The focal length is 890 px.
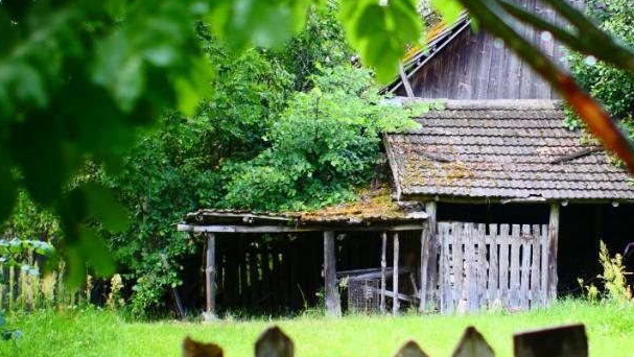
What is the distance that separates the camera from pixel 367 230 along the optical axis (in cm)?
1689

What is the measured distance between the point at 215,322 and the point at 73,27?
46.7 ft

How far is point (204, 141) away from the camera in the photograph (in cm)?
2056

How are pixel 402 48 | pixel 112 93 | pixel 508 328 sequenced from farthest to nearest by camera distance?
pixel 508 328 → pixel 402 48 → pixel 112 93

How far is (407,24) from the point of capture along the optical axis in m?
1.69

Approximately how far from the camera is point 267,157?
1885 centimetres

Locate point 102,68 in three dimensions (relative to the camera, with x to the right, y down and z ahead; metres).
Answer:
(-0.21, -0.11, 0.94)

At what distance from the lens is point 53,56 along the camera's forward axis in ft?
3.29

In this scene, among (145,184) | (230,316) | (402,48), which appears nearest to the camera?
(402,48)

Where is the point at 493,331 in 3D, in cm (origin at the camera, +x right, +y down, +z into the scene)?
(212, 185, 1052)

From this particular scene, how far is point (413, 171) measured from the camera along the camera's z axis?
17.1 meters

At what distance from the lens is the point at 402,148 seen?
18.0 m

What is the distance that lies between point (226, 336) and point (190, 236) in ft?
23.6

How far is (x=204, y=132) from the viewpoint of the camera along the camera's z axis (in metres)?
20.1

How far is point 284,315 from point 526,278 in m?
4.75

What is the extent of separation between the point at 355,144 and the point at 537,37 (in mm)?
4330

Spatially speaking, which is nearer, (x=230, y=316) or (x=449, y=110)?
(x=230, y=316)

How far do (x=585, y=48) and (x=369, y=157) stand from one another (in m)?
17.6

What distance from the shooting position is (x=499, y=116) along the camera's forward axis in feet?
62.2

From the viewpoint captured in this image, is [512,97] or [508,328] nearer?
[508,328]

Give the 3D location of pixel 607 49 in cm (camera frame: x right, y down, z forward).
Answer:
(38, -17, 115)

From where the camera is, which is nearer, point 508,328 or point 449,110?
point 508,328

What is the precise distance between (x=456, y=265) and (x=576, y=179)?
3.03 m
